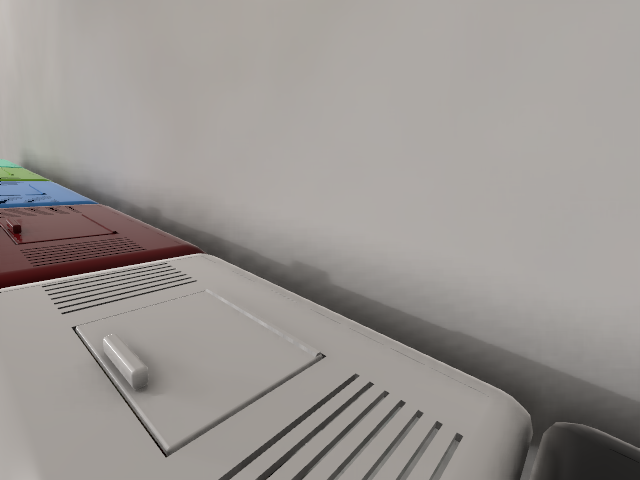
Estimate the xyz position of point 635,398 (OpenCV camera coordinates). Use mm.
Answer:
(116, 58, 119)

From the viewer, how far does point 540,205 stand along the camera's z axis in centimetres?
13.0

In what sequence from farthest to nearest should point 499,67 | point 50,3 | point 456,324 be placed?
point 50,3 → point 456,324 → point 499,67

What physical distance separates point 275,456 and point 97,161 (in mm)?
507

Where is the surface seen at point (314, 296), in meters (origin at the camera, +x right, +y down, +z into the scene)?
(-0.004, 0.038, 0.219)

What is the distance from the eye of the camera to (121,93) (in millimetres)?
375

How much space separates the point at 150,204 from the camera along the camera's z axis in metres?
0.365

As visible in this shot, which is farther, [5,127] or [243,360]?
[5,127]

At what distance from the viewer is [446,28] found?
144mm

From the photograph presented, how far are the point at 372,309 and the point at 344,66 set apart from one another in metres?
0.137

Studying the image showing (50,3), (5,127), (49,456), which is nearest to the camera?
(49,456)

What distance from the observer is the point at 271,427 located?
9.4 centimetres

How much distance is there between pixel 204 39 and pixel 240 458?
0.939 feet

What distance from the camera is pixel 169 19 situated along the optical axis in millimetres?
288

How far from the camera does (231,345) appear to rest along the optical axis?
13.0 cm

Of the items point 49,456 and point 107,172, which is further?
point 107,172

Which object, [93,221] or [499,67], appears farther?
[93,221]

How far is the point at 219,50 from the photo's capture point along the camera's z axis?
0.248 meters

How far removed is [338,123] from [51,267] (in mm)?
187

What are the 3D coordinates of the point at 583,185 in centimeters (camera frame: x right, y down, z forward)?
(9.8, -2.0, 12.1)

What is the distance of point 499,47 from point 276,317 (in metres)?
0.150

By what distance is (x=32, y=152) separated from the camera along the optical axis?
28.48 inches

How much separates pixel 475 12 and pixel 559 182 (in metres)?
0.078
